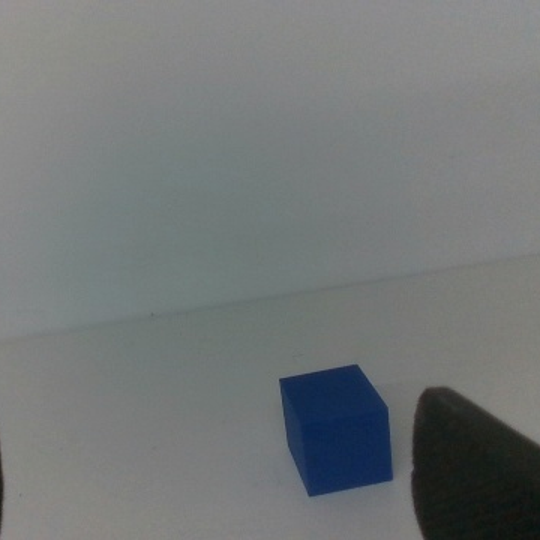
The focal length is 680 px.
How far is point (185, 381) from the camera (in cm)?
53.7
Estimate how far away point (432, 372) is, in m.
0.493
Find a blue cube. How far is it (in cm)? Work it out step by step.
Pixel: (338, 429)
Edges: (326, 369), (349, 488)
Apparent size = sqrt((349 - 326)^2 + (488 - 369)^2) = 121 px
True size: about 6.9 cm
Depth = focal length * true size / apparent size = 680 * 6.9 / 121 = 38.8 cm
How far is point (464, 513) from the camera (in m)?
0.099
